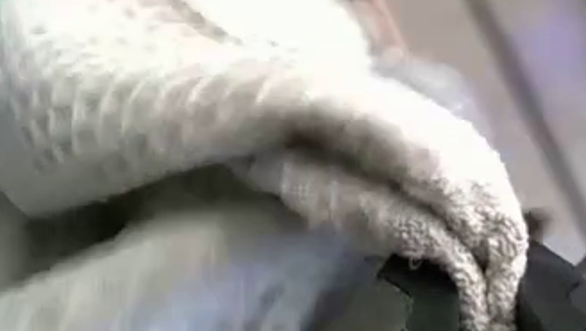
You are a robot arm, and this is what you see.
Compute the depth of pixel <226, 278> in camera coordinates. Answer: 11.6 cm
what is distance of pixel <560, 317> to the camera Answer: 6.2 cm
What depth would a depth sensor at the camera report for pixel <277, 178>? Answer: 9.9 cm
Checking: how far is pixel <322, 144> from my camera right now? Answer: 9.4 cm
